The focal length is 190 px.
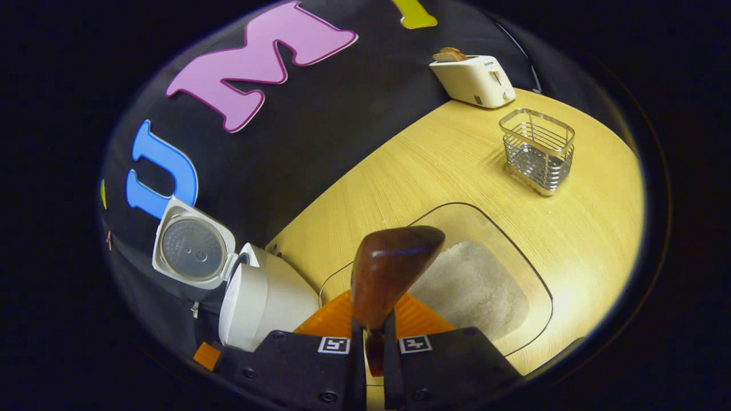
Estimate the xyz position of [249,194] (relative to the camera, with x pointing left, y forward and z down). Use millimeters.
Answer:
(320, 431, -51)

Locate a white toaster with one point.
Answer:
(471, 80)

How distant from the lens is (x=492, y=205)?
239 mm

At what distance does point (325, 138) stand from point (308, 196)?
21.4 cm

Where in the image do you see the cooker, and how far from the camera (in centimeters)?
(257, 296), 19.0 centimeters

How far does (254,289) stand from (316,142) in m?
0.38

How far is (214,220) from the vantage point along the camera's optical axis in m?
0.33

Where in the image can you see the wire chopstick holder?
(537, 151)

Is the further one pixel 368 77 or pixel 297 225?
pixel 297 225

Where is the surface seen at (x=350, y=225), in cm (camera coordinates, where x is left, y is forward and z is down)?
(3.9, 43.0, 3.8)

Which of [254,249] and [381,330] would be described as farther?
[254,249]

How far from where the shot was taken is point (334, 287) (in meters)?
0.35

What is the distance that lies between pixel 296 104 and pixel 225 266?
18.99 inches

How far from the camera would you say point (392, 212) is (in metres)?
0.37

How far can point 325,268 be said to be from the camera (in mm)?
400

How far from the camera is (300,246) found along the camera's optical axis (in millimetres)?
516

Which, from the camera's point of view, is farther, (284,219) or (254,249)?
(284,219)

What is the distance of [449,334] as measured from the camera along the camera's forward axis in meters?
0.06

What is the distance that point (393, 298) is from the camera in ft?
0.26

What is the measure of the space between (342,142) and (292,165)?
0.485 feet

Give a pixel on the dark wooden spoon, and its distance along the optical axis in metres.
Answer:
[388,268], 0.067 metres
